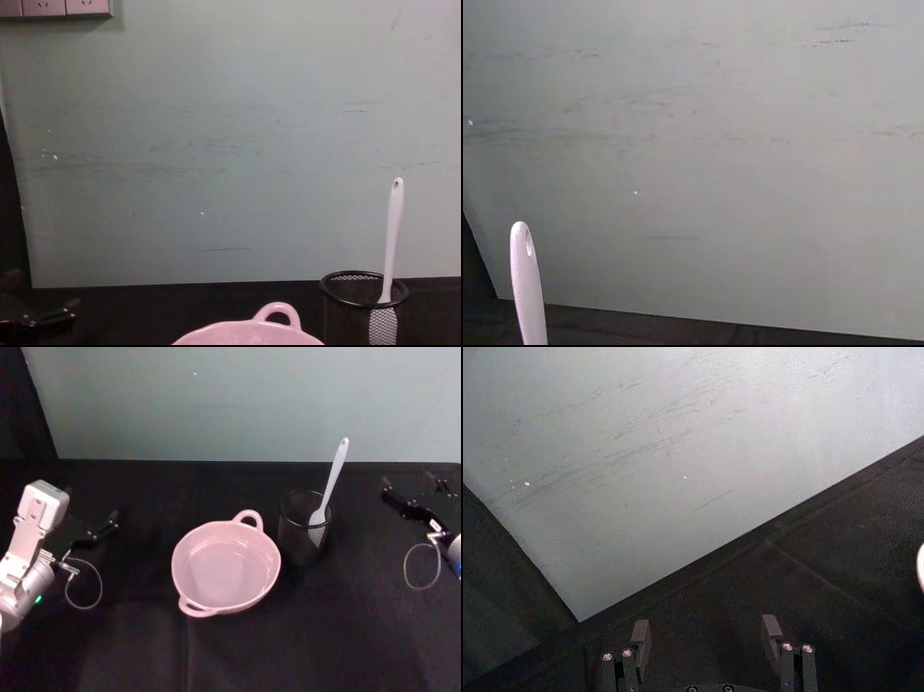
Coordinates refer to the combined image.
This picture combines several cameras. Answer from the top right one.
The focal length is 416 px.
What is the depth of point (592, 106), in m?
0.716
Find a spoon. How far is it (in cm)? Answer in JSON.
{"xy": [534, 327], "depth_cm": 18.5}
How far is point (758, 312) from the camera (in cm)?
82.2
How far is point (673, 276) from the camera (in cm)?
83.3
